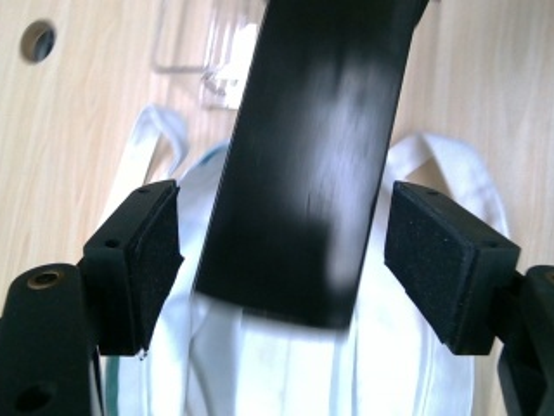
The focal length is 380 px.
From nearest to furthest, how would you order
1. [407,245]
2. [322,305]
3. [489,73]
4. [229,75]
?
[407,245] < [322,305] < [489,73] < [229,75]

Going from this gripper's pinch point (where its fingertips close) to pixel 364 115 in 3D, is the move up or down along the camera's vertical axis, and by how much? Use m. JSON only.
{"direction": "up", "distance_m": 0.028}

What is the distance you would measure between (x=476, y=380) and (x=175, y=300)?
0.702ft

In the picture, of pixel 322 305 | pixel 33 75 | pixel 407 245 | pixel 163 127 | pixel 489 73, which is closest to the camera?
pixel 407 245

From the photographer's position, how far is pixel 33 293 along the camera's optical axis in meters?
0.07

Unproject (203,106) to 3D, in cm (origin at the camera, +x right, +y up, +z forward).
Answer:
(-6.6, 9.0, 33.2)

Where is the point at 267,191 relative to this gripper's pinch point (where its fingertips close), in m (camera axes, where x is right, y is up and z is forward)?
(-0.003, 0.001, 0.025)

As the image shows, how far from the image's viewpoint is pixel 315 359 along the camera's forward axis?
0.933 ft

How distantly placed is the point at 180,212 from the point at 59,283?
19.8 cm

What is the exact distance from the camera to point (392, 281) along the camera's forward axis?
24.9 cm

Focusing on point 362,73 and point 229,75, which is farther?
point 229,75

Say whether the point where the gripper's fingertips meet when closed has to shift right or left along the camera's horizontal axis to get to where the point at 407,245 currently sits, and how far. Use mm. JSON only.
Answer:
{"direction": "right", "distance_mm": 35}

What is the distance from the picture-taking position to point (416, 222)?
9.6 cm

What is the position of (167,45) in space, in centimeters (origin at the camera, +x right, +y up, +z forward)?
(-10.4, 15.3, 34.9)

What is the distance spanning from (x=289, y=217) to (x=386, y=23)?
7.7cm

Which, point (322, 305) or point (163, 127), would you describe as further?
point (163, 127)

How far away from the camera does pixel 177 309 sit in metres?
0.26

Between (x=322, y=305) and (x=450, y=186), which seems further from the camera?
(x=450, y=186)

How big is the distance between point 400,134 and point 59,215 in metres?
0.32

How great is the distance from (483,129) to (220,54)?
0.22 m

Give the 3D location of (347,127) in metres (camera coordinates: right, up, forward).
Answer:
(0.025, 0.028, 0.134)

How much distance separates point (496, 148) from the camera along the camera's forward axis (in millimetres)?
272

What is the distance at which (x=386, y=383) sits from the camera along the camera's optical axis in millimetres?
251

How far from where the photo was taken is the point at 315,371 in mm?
284

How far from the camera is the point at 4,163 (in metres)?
0.39

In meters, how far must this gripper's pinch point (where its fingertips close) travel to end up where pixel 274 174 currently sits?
0.03

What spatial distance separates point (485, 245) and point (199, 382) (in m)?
0.29
